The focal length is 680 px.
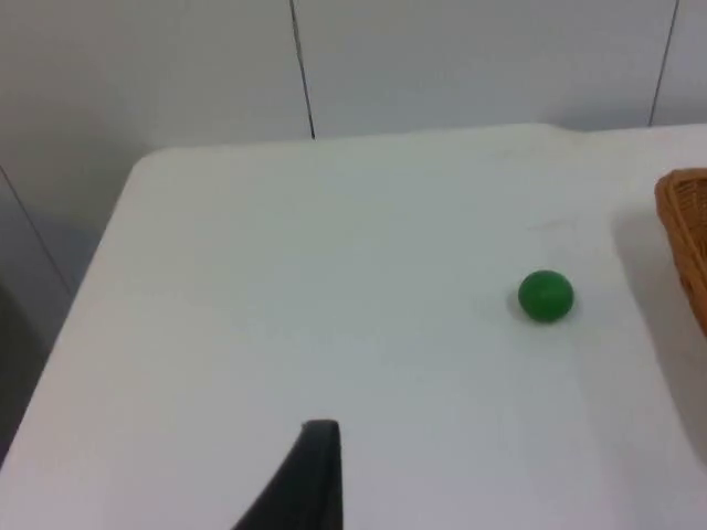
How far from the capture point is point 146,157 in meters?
0.811

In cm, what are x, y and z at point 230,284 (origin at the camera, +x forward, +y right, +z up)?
(63.5, -11.9, -0.7)

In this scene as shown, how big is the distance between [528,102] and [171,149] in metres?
0.425

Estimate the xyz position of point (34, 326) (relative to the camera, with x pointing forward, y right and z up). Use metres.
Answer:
(1.048, -0.495, -0.075)

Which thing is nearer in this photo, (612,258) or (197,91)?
(612,258)

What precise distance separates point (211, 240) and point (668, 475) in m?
0.456

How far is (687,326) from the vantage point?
556 mm

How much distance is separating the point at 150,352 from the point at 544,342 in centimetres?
32.9

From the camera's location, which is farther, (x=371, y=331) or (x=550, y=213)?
(x=550, y=213)

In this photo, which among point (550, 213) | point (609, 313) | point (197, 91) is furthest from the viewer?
point (197, 91)

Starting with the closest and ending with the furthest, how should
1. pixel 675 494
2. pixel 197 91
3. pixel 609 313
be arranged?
1. pixel 675 494
2. pixel 609 313
3. pixel 197 91

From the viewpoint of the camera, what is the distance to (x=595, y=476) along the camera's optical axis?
464 millimetres

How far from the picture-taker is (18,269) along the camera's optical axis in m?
0.960

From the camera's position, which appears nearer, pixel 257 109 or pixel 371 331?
pixel 371 331

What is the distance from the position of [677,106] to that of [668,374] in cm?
41.9

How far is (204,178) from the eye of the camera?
0.770 m

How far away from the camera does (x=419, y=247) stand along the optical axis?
653 mm

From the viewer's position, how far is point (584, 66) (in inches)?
30.01

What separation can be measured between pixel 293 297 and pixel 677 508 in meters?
0.343

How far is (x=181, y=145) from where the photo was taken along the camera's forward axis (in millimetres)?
818

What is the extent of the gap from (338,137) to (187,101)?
0.585ft

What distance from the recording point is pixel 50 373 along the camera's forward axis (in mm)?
569

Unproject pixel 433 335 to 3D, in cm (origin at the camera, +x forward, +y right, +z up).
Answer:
(56.9, 6.4, -4.9)
